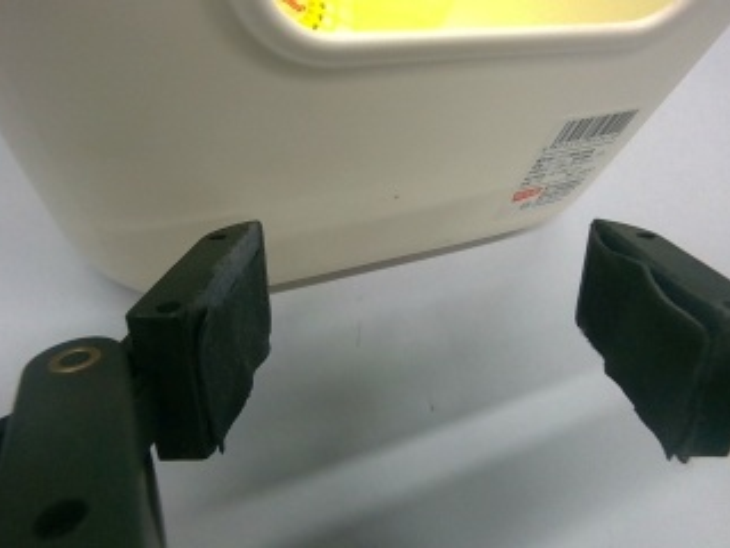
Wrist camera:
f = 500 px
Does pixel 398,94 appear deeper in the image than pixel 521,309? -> no
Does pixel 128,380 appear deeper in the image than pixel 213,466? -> no
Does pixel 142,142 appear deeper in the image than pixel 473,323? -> no
